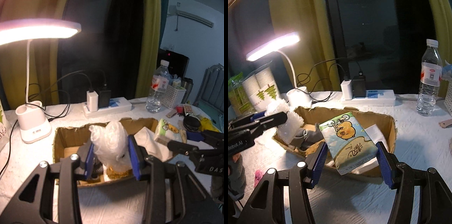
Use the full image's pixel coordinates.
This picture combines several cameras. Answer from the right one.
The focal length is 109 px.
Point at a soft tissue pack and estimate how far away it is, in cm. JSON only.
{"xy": [347, 139], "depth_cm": 11.1}
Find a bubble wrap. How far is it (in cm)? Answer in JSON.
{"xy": [289, 126], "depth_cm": 15.6}
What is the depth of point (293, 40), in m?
0.194
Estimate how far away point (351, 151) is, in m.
0.102
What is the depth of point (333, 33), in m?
0.549
